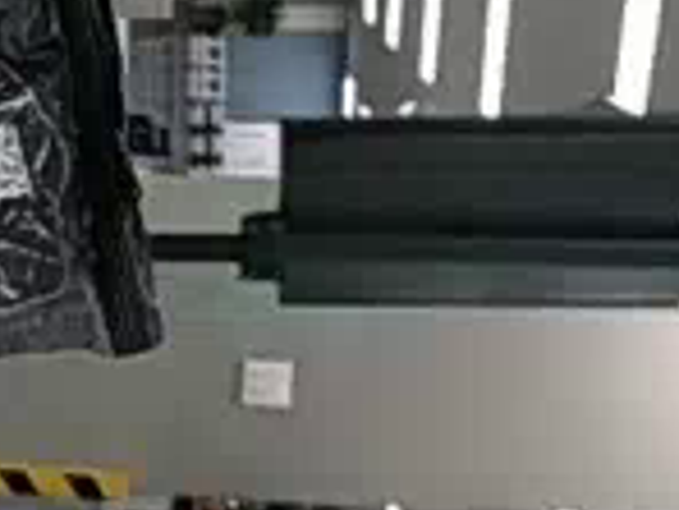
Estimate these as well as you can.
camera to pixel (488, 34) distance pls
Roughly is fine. 22 ft
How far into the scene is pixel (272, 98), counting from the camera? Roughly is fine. 44 ft
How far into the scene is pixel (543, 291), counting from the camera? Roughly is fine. 6 ft
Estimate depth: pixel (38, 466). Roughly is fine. 9 ft
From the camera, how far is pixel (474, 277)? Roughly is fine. 6 ft
